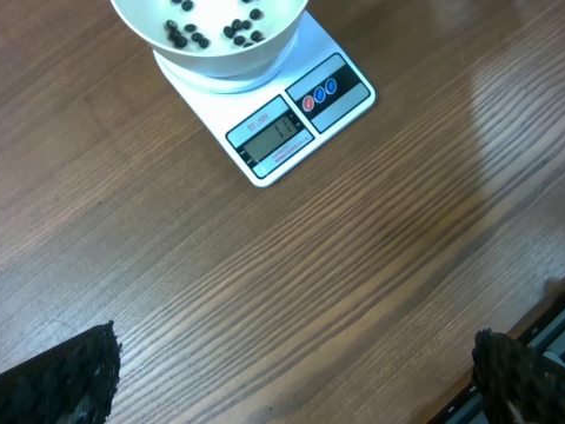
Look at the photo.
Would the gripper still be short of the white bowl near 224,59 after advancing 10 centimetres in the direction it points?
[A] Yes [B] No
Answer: [A]
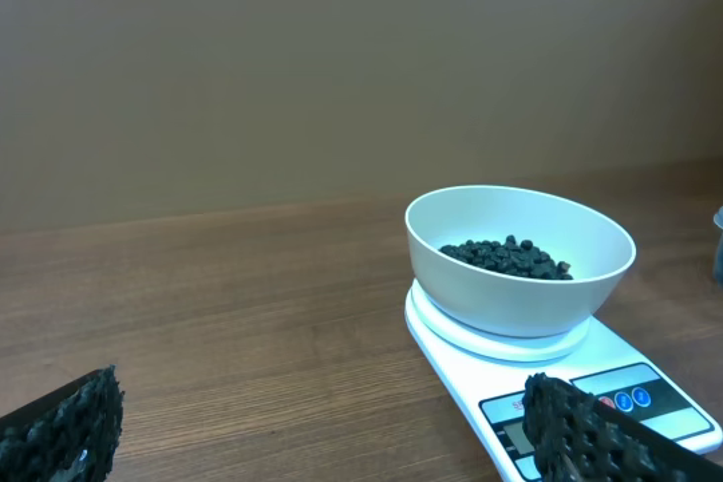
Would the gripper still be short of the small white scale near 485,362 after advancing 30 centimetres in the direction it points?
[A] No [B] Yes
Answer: [A]
